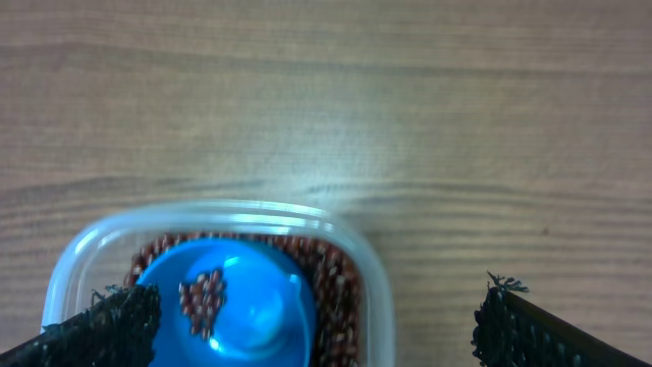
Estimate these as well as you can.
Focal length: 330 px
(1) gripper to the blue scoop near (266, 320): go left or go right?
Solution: I'd say left.
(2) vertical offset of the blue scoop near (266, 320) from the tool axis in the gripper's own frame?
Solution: Shift 73 mm down.
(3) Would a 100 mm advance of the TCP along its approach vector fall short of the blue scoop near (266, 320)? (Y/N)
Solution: N
